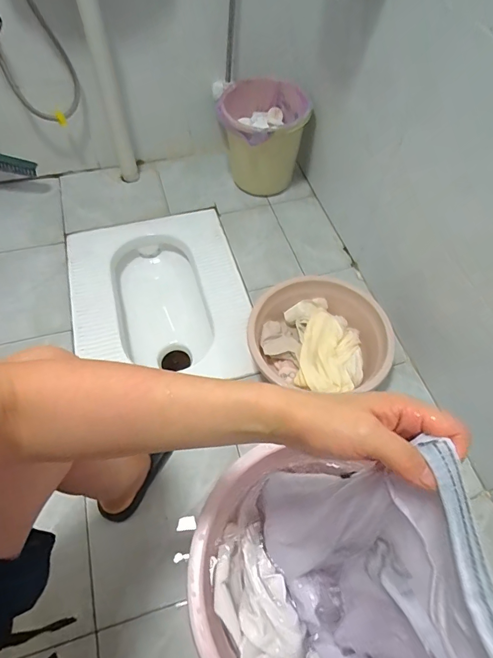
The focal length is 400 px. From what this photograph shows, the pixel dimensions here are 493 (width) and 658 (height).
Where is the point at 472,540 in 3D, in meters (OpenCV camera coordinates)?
(0.133, 0.124, 0.235)

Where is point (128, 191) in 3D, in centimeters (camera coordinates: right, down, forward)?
(-38.1, -44.4, 129.7)

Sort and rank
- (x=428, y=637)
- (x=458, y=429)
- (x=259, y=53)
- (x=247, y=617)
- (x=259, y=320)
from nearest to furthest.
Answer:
(x=458, y=429)
(x=428, y=637)
(x=247, y=617)
(x=259, y=320)
(x=259, y=53)

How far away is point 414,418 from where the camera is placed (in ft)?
0.843

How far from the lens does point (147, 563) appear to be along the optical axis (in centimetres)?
69.7

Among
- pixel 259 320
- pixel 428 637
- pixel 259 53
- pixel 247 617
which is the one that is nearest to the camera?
pixel 428 637

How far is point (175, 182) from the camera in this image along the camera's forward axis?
4.302 feet

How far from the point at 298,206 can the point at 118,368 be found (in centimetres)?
106.7

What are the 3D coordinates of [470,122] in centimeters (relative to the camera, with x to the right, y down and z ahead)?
(46.7, -42.9, 83.4)

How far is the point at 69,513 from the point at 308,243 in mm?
893

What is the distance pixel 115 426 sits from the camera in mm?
281

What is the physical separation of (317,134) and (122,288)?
70.8 centimetres

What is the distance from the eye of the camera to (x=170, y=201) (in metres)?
1.305

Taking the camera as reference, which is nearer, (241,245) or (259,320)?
(259,320)

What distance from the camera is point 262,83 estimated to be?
4.003ft

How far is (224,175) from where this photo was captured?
1322 millimetres

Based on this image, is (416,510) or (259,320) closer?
(416,510)

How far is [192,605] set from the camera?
426 mm

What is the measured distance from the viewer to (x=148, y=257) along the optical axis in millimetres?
1218

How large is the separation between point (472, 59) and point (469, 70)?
0.059 feet

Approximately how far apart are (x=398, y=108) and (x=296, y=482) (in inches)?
32.26

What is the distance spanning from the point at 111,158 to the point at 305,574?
127.5 cm

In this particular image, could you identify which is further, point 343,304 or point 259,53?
point 259,53
